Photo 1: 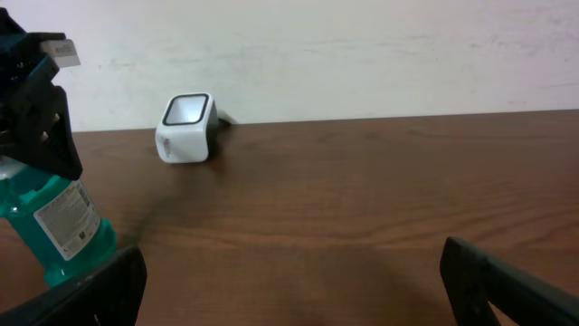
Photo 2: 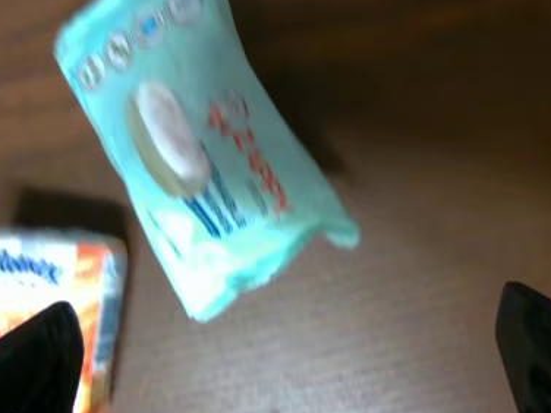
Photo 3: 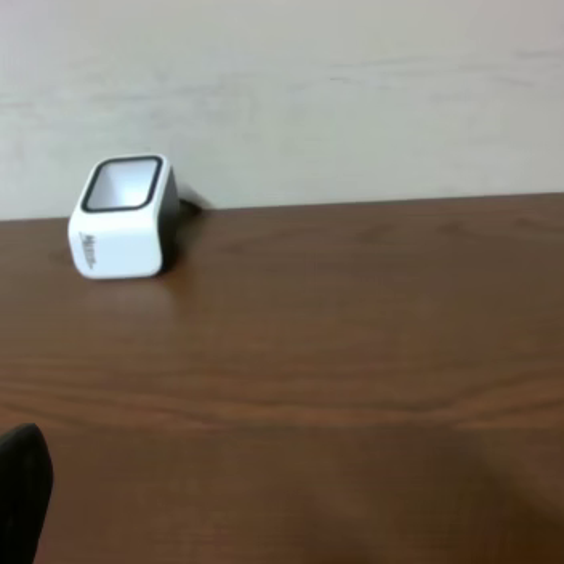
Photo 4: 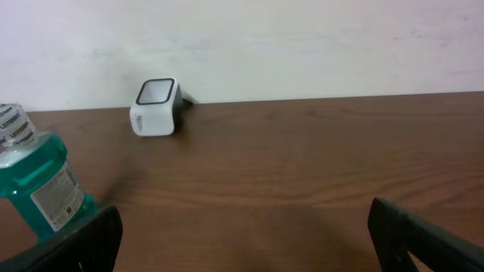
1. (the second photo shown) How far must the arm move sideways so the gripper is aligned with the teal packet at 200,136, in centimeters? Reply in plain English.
Should be 2.5cm left.
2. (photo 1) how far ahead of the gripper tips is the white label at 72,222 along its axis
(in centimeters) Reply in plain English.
About 14.2cm.
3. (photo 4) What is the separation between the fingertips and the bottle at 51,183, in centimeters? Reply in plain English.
I estimate 25.2cm.
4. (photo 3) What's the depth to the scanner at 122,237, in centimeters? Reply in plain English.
Roughly 47.3cm from the viewpoint.
